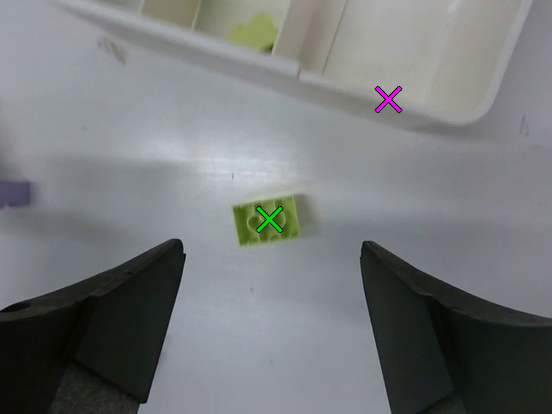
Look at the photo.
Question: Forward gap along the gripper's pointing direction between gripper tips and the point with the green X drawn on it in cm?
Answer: 7.1 cm.

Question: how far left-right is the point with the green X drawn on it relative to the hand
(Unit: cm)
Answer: Left: 0.5 cm.

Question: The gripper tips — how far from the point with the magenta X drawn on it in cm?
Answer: 9.1 cm.

